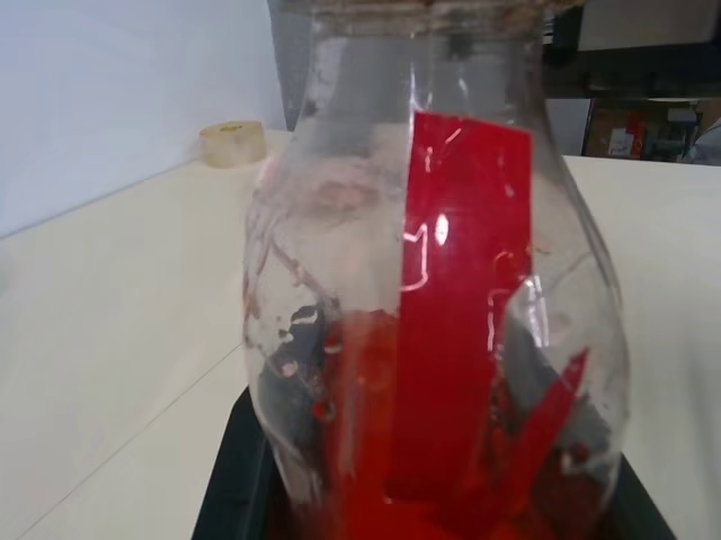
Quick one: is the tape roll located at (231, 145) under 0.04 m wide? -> No.
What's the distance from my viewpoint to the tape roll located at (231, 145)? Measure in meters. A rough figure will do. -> The camera is 0.68 m from the tape roll located at (231, 145).
